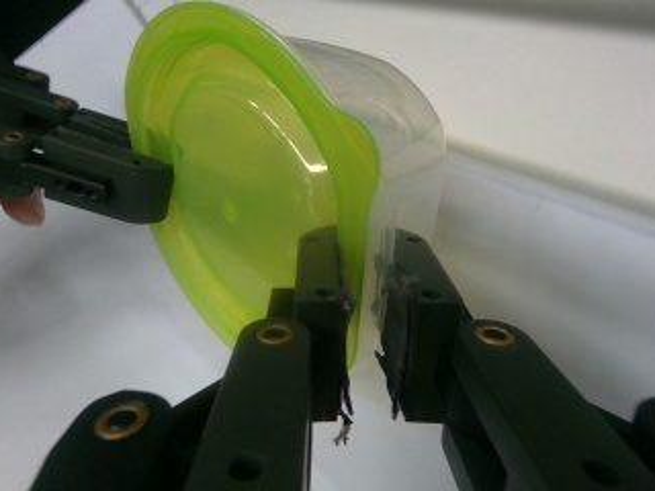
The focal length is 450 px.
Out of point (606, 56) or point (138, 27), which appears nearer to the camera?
point (606, 56)

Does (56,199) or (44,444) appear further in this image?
(44,444)

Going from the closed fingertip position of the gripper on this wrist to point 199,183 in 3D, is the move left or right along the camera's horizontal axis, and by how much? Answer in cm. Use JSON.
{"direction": "left", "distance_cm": 4.9}

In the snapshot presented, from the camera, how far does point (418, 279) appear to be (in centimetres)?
8.4

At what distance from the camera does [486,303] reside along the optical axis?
6.43 inches

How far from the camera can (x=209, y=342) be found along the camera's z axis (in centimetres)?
19.1

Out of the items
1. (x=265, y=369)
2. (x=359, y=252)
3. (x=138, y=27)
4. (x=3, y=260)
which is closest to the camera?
(x=265, y=369)

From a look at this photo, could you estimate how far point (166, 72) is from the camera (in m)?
0.13

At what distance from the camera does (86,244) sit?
250 mm

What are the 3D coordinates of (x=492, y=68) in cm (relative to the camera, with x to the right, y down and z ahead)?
(7.4, -8.0, 20.1)

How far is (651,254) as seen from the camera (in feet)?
0.51

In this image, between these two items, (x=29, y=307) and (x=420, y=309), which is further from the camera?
(x=29, y=307)

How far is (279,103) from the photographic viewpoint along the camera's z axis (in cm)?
10.3

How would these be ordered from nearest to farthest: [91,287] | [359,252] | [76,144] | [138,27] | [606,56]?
[359,252] < [76,144] < [606,56] < [91,287] < [138,27]

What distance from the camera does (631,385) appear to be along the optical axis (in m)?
0.14

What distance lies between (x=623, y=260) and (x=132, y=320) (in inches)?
8.12

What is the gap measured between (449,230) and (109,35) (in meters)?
0.36

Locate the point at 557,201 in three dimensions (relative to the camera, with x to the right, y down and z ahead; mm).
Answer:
(89, -17, 175)

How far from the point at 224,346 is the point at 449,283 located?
0.427ft

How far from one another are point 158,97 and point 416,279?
0.10m

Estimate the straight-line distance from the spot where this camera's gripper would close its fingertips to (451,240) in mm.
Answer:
81

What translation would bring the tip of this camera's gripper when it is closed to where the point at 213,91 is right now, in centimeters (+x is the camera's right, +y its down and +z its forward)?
(-3.7, -4.9, 0.8)

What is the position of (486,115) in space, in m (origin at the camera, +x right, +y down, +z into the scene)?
(0.067, -0.055, 0.190)

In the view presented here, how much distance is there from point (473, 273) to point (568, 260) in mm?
33

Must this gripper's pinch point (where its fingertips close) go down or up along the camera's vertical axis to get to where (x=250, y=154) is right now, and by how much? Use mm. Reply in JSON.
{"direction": "up", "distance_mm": 32}

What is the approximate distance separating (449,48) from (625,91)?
0.08 metres

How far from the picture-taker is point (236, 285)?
162 mm
